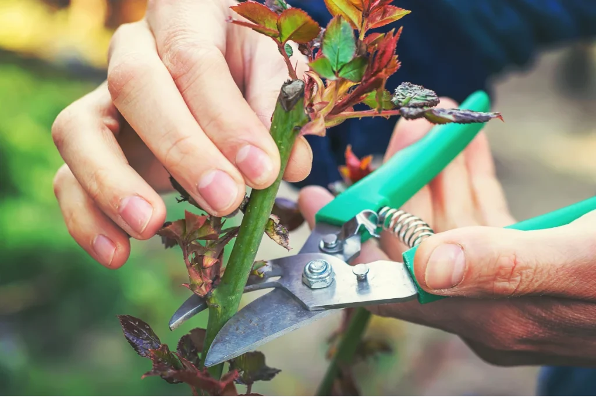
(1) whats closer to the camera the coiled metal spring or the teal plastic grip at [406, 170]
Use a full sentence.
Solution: Comparing the coiled metal spring with the teal plastic grip at [406, 170], the nearer to the camera is the coiled metal spring.
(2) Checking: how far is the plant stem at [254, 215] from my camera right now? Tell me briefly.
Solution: The depth of the plant stem at [254, 215] is 10 inches.
